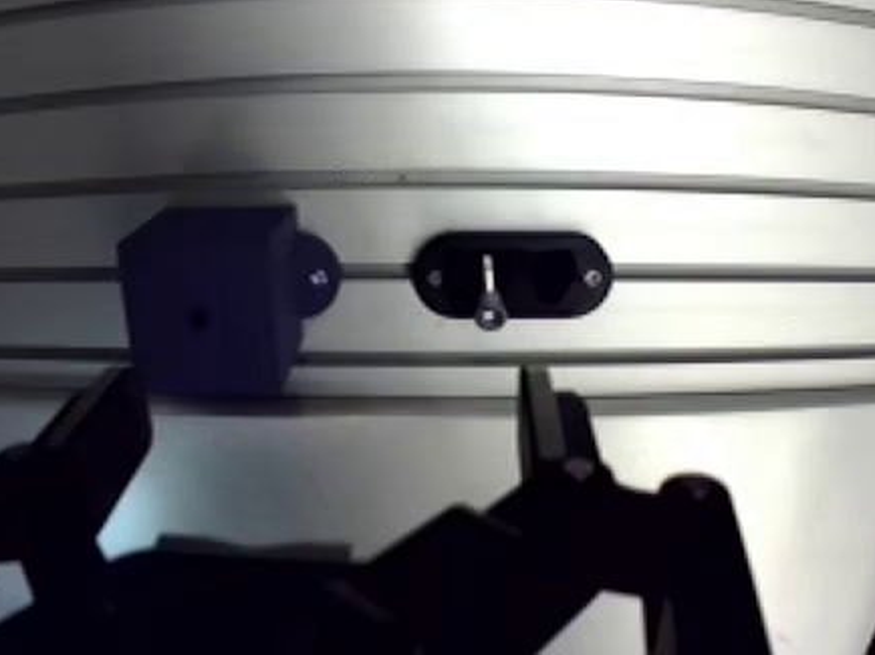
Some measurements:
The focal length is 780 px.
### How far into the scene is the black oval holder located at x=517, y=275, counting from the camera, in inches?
The black oval holder located at x=517, y=275 sits about 14.9 inches away.

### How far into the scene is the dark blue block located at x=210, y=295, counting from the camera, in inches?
The dark blue block located at x=210, y=295 sits about 13.2 inches away.

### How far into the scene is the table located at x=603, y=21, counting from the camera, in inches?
The table located at x=603, y=21 sits about 14.4 inches away.

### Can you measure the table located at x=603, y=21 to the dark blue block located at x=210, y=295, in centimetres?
They're about 23.2 centimetres apart.

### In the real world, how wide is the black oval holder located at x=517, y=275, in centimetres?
Approximately 4.6 centimetres.

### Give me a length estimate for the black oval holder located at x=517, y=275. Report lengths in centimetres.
I'd guess 10.6 centimetres.

